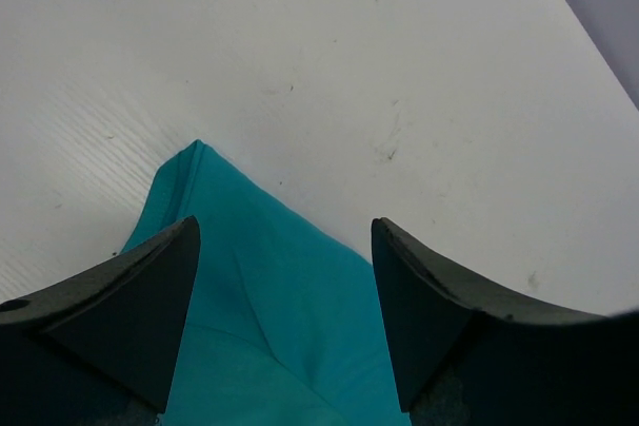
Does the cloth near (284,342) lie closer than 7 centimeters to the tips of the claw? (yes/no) No.
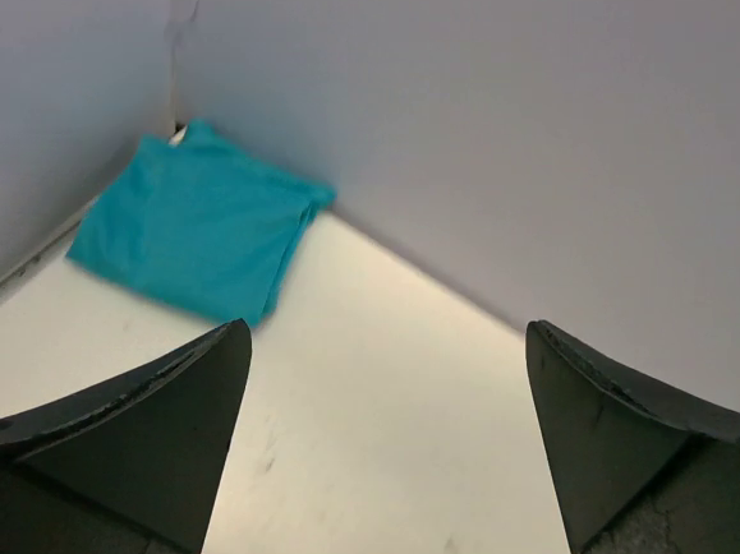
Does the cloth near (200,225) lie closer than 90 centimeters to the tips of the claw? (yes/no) Yes.
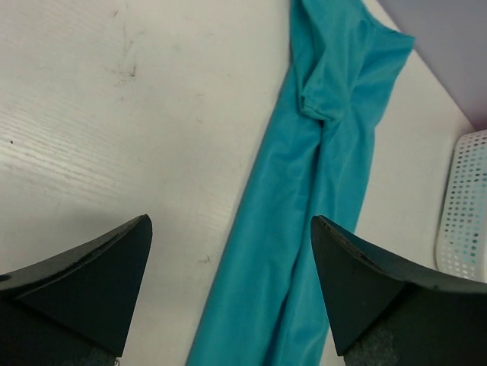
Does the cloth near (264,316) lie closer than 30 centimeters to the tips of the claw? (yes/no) Yes.
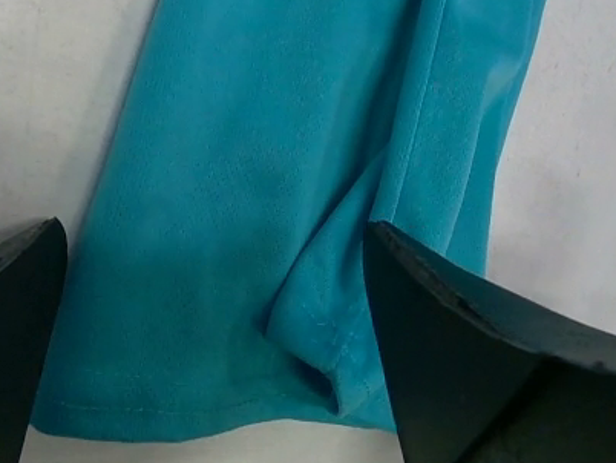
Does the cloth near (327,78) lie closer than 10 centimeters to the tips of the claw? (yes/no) Yes.
